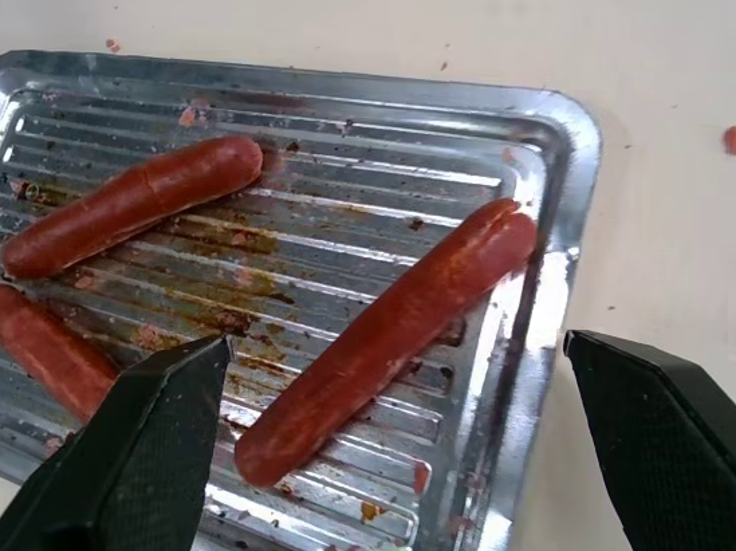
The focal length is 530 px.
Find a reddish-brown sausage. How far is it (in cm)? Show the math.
Position in the image: (70, 368)
Edges: (22, 365), (61, 323)
Size in the image = √((61 − 22)² + (365 − 323)²) = 57 px
Actual size ≈ 1.6 cm
Distance from the camera = focal length × actual size / size in the image = 530 × 1.6 / 57 = 14.9 cm
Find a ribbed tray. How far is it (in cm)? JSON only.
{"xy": [380, 162], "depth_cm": 15.6}
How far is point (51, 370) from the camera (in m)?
0.154
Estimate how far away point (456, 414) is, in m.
0.130
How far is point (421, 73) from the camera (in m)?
0.160
